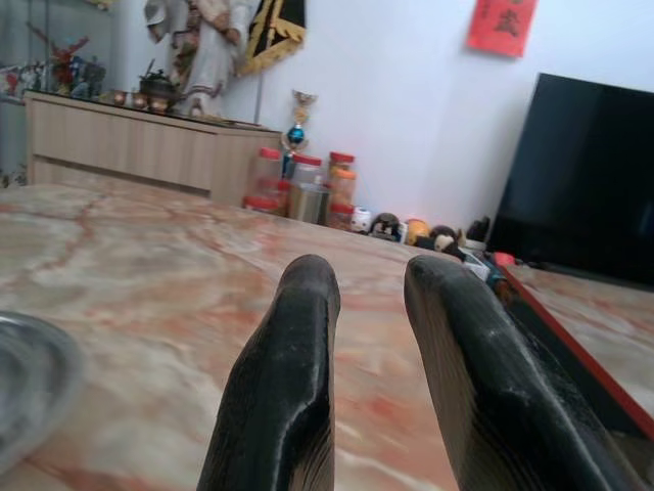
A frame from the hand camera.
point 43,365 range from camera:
26.4 cm
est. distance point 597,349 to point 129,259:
66.1 cm
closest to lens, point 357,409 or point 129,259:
Point 357,409
